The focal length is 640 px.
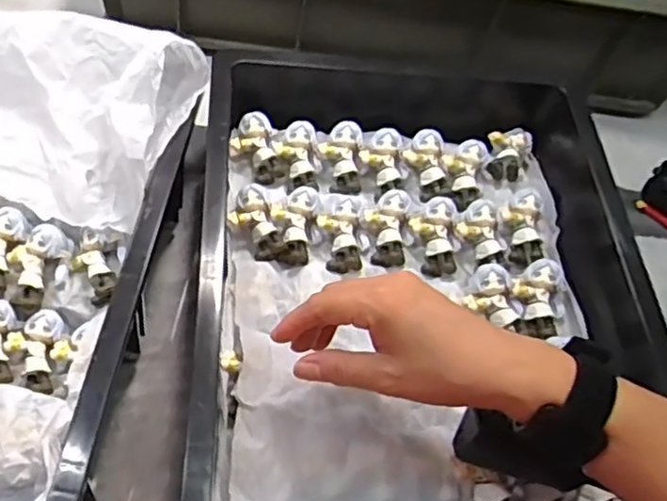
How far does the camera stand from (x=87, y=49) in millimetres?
469

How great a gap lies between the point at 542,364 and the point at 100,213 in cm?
30.7

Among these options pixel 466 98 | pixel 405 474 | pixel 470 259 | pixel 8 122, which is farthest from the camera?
pixel 466 98

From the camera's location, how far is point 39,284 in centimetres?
43.6

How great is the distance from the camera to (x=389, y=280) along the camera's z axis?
37.0 centimetres

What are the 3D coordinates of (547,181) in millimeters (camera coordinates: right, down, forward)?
(175, -55, 579)

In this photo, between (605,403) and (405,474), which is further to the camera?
(405,474)

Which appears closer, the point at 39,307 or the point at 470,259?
the point at 39,307

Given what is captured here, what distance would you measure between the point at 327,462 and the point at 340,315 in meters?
0.107

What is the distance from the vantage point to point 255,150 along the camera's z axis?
546 millimetres

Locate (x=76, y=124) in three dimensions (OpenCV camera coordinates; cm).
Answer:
(-19.3, -9.3, 46.5)

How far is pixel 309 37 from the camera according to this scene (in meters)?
0.651

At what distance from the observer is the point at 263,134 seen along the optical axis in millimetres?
550

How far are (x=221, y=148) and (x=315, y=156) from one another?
108mm

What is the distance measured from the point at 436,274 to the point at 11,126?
13.61 inches

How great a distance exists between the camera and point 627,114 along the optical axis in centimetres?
67.6

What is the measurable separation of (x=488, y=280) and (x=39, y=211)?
33.6cm

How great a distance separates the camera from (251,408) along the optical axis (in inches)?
16.09

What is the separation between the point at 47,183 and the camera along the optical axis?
456 millimetres

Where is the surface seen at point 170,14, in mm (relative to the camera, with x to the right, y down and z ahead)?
(-162, -228, 630)

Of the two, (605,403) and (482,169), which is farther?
(482,169)

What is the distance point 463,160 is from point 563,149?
89mm

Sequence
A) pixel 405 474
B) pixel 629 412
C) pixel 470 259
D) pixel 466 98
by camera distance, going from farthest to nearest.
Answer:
1. pixel 466 98
2. pixel 470 259
3. pixel 405 474
4. pixel 629 412
